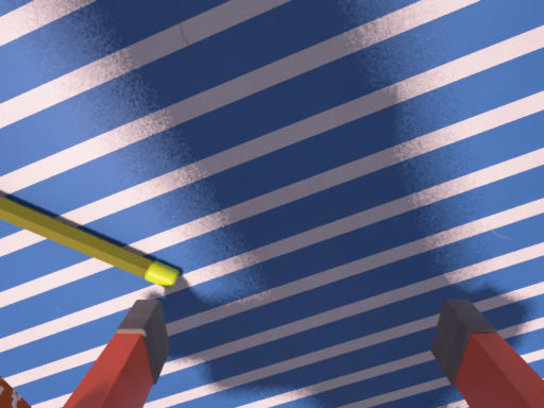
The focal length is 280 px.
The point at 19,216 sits 0.106m from the camera.
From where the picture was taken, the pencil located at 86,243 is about 0.111m away.
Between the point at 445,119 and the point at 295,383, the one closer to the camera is the point at 445,119.
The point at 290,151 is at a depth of 0.108m.
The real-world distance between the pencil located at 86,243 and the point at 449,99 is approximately 0.147m.
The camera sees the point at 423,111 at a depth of 0.104m.
